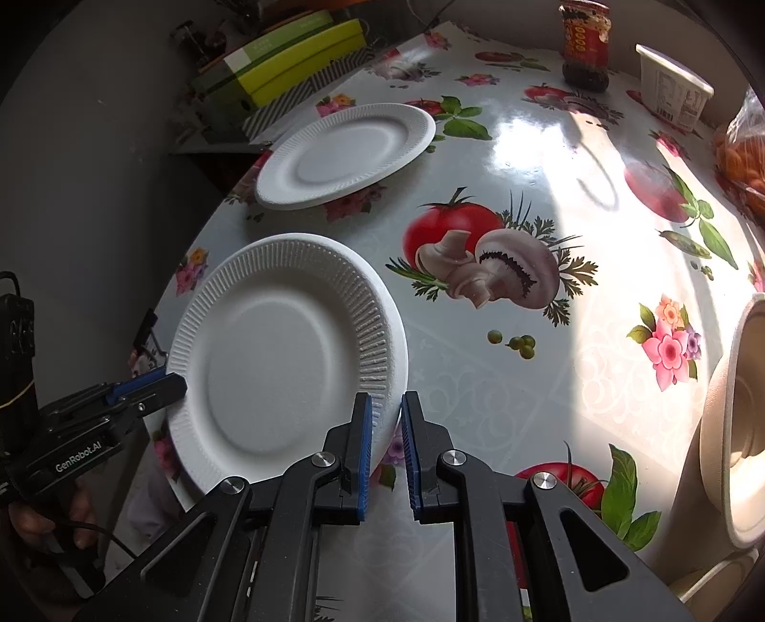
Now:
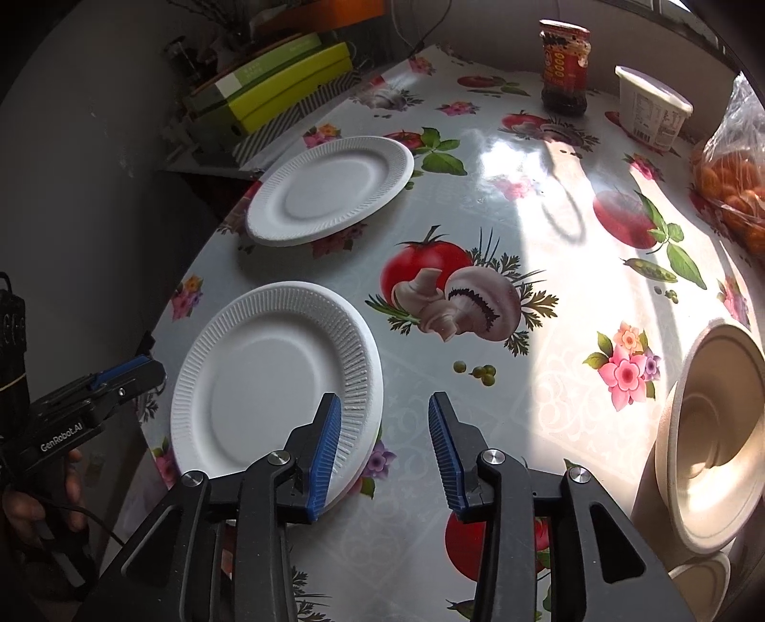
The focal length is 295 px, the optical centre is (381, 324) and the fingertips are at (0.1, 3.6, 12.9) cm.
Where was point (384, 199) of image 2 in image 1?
[404, 160]
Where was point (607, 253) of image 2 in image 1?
[642, 223]
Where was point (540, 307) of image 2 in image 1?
[580, 274]
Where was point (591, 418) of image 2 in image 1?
[636, 398]
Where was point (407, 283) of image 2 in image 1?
[432, 246]
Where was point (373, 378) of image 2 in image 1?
[396, 350]
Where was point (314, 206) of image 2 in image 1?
[328, 170]
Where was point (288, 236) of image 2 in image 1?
[299, 199]
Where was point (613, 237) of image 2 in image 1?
[647, 207]
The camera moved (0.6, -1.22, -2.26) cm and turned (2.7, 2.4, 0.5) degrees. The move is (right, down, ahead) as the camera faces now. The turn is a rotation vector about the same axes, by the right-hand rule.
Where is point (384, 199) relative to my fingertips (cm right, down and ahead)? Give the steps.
Same point in image 1: (404, 160)
Lens distortion: too large to triangulate
Estimated depth ≈ 21.8 cm
Right of the camera ≈ 0.2 cm
Down from the camera ≈ -9.9 cm
From the fingertips = (right, down, depth) - fingertips = (0.2, -9.9, 21.8) - (0.1, 3.6, 12.9) = (0.1, -13.5, 8.9) cm
Between the fingers? no
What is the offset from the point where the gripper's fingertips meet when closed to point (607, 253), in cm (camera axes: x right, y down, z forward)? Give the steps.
Same point in image 1: (642, 223)
Lens distortion: too large to triangulate
Estimated depth ≈ 16.8 cm
Right of the camera ≈ 16.9 cm
Down from the camera ≈ -5.4 cm
From the fingertips = (right, down, depth) - fingertips = (16.9, -5.4, 16.8) - (0.1, 3.6, 12.9) = (16.8, -9.0, 3.9) cm
Between the fingers? no
